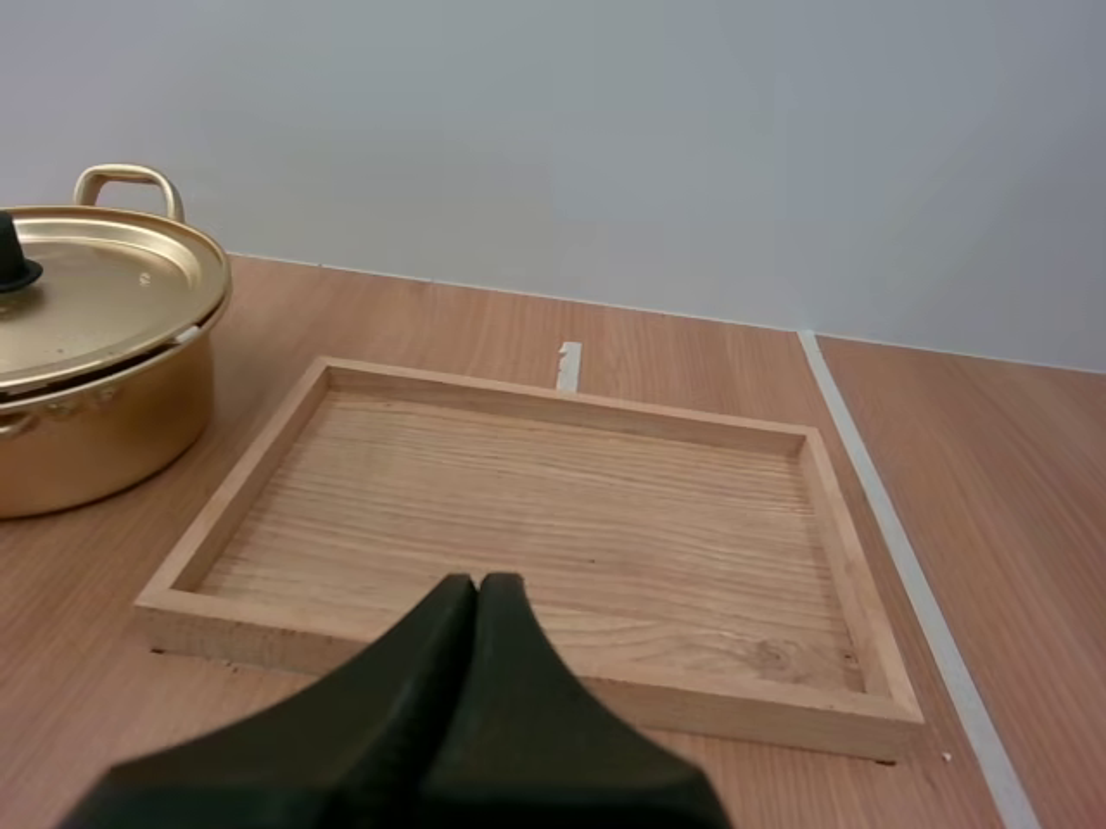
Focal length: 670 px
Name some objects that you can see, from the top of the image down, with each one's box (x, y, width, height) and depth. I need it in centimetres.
- gold metal pot: [0, 164, 230, 354]; 26.5 cm
- wooden tray: [137, 359, 784, 399]; 27.6 cm

